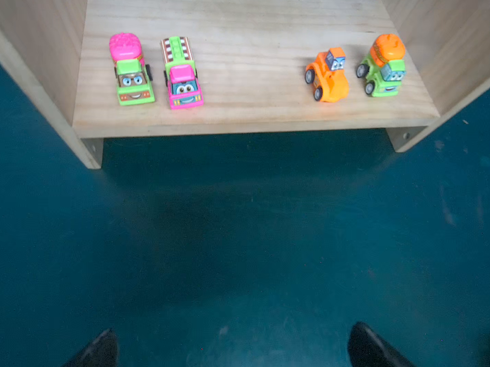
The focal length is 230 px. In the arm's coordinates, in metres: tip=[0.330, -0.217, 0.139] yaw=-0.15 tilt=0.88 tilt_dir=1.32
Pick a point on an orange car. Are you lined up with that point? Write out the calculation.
Orange car: at (324, 73)
Where the gripper would land if lowered vertically: (211, 322)
Gap right in the image ≈ 0.099 m
Gap up in the image ≈ 0.204 m
Image right, in the arm's axes = (cos(yaw), sin(yaw)) = (cos(-0.15), sin(-0.15)) = (0.989, -0.149)
Image up, in the arm's axes = (-sin(yaw), cos(yaw)) = (0.149, 0.989)
Move = gap right × image right + gap up × image up = 0.099 × (0.989, -0.149) + 0.204 × (0.149, 0.989) = (0.128, 0.187) m
New position = tip + move = (0.330, -0.217) + (0.128, 0.187) = (0.458, -0.030) m
Distance to move = √(0.128² + 0.187²) = 0.227 m
Lined up (within 0.02 m)? 0.227 ≥ 0.02, so no
